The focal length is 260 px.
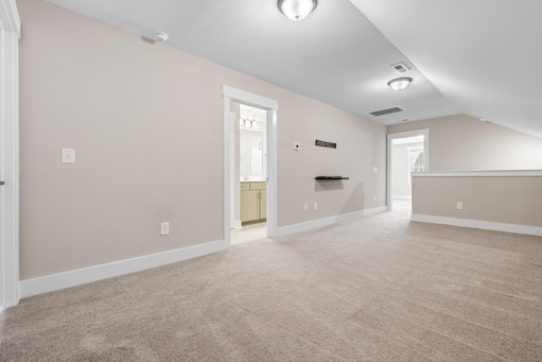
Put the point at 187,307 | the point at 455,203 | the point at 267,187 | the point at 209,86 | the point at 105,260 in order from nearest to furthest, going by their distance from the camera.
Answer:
the point at 187,307 < the point at 105,260 < the point at 209,86 < the point at 267,187 < the point at 455,203

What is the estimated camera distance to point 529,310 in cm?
179

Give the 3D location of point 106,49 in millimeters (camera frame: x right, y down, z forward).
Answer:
(-1508, -1210, 2399)

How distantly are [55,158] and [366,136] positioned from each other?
5.76 m

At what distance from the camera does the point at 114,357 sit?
1369 mm

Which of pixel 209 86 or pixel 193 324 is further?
pixel 209 86

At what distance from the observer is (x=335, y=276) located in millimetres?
2401

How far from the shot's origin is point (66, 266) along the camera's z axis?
7.24 ft

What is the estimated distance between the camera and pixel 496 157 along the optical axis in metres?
5.59

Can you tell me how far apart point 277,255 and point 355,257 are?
892mm

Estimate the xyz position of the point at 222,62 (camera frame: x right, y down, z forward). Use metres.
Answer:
(-0.59, -1.44, 3.15)

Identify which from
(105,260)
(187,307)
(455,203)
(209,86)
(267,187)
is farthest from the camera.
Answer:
(455,203)

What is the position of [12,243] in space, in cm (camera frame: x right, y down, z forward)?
(-190, 46, 195)

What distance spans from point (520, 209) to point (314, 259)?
3824mm

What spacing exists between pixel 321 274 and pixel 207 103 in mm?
2281

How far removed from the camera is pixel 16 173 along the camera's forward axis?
195 cm

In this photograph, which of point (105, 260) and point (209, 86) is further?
point (209, 86)

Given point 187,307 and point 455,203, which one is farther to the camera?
point 455,203

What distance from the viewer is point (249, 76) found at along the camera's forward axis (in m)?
3.60

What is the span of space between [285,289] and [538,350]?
1498 mm

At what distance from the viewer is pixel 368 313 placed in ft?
5.77

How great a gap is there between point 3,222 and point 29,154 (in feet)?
1.72

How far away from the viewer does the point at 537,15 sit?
1.46 metres
